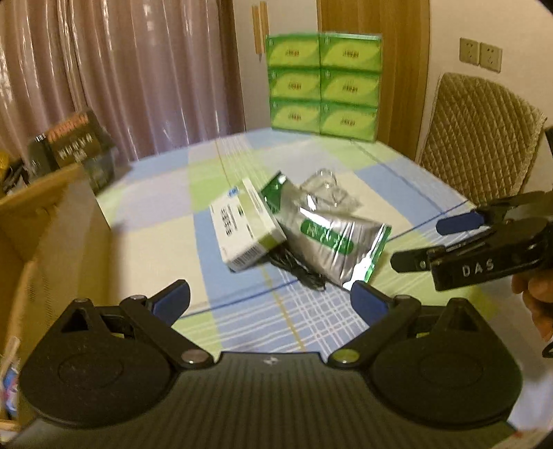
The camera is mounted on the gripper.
**To push the cardboard box at (54, 229) off the farther of the photo's left and right edges, which side of it do I poke, left or right?
a: left
b: right**
a

**Which vertical edge of the frame is not the closest one to the cardboard box at (54, 229), right or left?
a: left
b: right**
b

